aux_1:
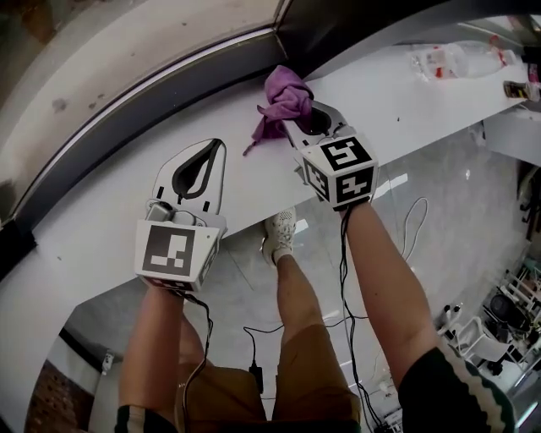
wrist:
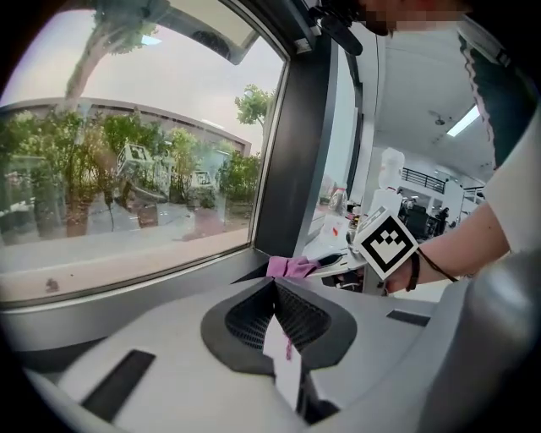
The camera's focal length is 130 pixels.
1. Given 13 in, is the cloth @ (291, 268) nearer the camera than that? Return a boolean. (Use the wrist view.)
True
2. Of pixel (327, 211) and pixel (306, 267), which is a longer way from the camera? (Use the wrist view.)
Pixel (327, 211)
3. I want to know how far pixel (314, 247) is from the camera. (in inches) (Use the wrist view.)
21.5 in
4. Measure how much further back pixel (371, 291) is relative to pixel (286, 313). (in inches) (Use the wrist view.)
2.1 in
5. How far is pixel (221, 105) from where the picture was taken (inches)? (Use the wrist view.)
7.5 in
